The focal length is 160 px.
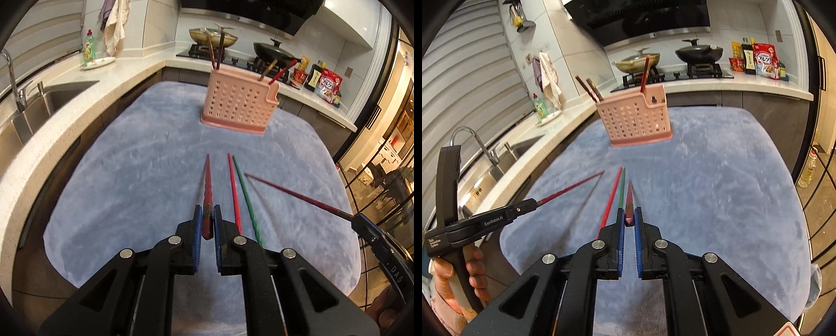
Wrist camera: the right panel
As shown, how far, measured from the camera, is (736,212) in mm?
218

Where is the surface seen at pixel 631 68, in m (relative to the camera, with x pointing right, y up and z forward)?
(0.004, 0.671, 0.862)

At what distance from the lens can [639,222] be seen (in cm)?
9.8

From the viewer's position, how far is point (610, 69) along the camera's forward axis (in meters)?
1.222

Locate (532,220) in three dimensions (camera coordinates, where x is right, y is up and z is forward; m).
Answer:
(-0.246, -0.118, 0.336)

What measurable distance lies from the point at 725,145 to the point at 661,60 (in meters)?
1.125

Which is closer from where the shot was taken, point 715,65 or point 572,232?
point 572,232

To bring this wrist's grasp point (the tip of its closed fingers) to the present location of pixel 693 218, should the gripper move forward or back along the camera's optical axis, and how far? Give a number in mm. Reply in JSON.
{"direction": "forward", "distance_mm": 112}

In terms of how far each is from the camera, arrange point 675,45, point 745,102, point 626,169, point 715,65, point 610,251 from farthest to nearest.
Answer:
point 675,45 > point 715,65 > point 745,102 > point 626,169 > point 610,251

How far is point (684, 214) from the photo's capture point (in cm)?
25.2

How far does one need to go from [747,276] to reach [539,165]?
25.96 inches

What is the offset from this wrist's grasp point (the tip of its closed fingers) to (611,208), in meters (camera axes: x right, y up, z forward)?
(-0.037, -0.032, 0.176)

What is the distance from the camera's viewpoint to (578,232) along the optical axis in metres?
0.282

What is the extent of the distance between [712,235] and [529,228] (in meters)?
0.387

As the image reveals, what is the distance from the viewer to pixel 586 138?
1.942 feet

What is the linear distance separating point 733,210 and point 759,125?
0.356 meters

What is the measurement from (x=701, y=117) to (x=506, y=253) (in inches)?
27.92

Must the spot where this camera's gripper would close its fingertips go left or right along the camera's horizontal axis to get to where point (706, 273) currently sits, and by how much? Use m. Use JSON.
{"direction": "right", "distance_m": 0.032}

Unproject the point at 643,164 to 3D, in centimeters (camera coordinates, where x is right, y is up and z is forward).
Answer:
(3.2, 2.1, 38.0)

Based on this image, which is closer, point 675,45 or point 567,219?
point 567,219

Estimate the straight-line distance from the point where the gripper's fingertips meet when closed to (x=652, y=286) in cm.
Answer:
13.2

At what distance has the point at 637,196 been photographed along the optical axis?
0.313m

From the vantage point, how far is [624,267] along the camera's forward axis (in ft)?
0.692

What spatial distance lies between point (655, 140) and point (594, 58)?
104.8 centimetres

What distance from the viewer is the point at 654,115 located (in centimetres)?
39.6

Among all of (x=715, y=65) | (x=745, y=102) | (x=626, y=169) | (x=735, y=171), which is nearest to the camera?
(x=735, y=171)

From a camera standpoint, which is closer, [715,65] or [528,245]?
[528,245]
